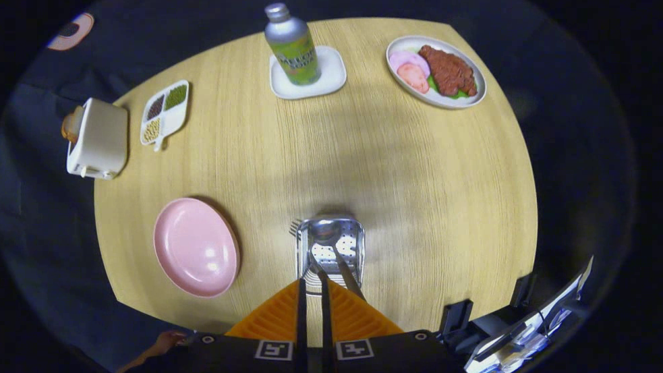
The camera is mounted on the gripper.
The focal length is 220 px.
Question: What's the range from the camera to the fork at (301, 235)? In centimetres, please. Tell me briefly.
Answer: The depth is 29.9 cm.

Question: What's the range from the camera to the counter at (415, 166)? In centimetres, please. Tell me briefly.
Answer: The depth is 33.0 cm.

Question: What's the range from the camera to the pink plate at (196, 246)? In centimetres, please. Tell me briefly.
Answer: The depth is 34.4 cm.

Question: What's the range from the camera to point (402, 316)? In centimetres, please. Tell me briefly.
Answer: The depth is 30.3 cm.

